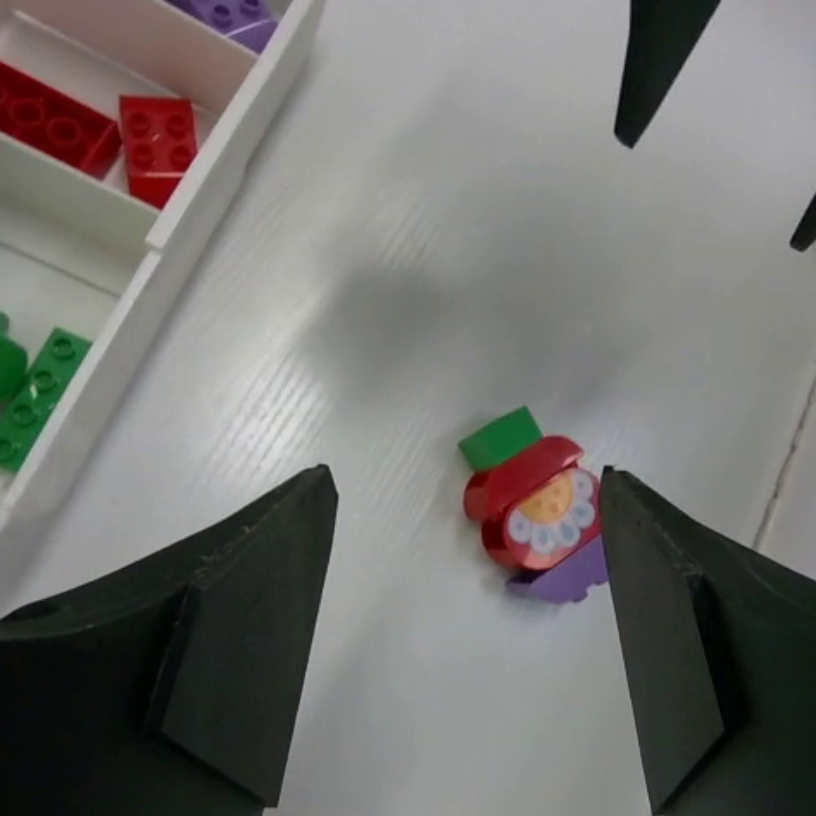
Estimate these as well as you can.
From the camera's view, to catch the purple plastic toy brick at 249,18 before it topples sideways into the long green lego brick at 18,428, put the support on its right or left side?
left
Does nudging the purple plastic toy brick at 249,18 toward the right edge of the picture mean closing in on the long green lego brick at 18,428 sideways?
no
